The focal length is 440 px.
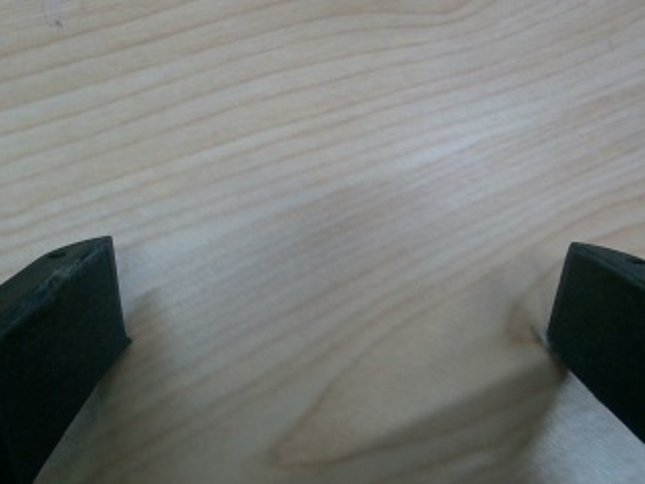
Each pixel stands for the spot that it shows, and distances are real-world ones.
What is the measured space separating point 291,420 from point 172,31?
0.385 feet

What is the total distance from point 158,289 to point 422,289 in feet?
0.200

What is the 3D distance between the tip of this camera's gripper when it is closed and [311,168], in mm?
27

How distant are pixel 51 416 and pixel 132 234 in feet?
0.166

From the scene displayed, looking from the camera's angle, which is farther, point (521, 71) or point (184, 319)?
point (521, 71)

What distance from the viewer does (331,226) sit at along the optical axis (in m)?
0.108

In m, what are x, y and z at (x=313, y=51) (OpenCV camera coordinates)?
(-0.003, -0.058, 0.132)

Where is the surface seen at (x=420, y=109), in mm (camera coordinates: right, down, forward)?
(27, -37, 125)

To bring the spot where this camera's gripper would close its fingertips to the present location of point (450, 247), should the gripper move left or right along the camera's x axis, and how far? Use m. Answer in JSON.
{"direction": "right", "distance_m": 0.029}

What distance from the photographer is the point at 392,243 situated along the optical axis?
107mm

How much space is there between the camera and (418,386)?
94 mm

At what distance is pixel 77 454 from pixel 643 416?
100mm

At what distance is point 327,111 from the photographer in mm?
123

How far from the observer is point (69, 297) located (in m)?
0.066

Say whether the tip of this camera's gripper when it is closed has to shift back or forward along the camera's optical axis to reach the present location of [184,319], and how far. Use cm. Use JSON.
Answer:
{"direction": "back", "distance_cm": 1.8}

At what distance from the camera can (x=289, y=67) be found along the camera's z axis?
12.9 centimetres

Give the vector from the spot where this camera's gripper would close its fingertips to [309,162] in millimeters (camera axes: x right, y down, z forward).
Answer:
(-6, -29, 1)

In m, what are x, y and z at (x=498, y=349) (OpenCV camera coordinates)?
(0.038, 0.024, 0.098)

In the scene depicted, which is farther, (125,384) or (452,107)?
(452,107)

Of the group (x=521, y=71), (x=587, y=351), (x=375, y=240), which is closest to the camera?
(x=587, y=351)

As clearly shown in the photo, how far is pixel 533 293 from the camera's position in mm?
104

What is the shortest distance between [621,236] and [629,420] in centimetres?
5.5

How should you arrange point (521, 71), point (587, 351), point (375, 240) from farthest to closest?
point (521, 71), point (375, 240), point (587, 351)

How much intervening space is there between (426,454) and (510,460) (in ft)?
0.055

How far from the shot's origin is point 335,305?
10.0 centimetres

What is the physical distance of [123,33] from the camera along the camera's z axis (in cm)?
13.0

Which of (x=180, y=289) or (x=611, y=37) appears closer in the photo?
(x=180, y=289)
